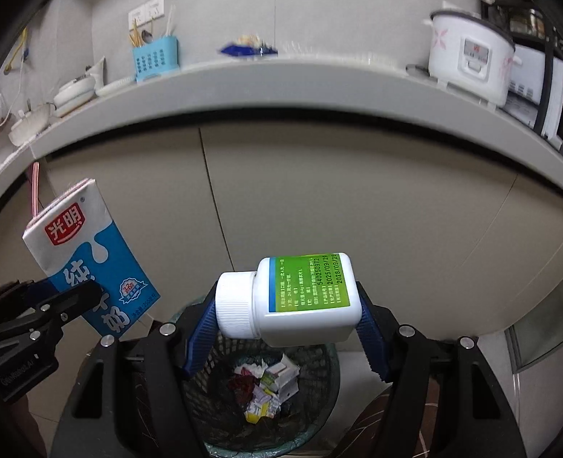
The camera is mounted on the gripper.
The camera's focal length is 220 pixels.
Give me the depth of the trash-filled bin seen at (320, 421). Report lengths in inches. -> The trash-filled bin seen at (320, 421) sits about 8.0 in away.
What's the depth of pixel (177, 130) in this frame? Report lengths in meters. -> I'd say 0.199 m.
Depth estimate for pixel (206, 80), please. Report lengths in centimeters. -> Around 14.6 cm.
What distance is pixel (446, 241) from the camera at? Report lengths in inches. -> It's roughly 9.7 in from the lens.
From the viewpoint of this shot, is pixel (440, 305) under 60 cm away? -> yes
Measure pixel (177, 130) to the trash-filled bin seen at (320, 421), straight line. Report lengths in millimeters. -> That's roughly 383 mm.
